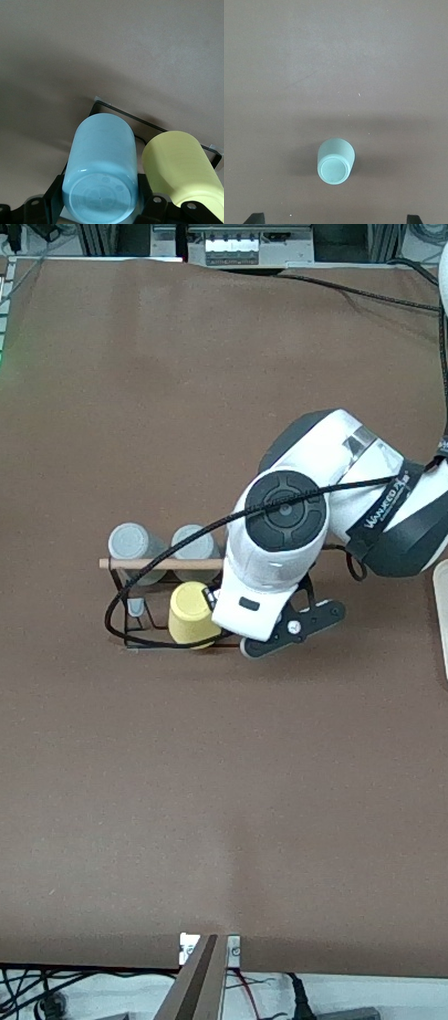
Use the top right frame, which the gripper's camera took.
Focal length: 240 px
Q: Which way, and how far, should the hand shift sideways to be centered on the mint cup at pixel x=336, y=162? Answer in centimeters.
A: Left: 1.8 cm.
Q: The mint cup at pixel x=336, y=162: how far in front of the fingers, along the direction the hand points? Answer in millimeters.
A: 246 mm.
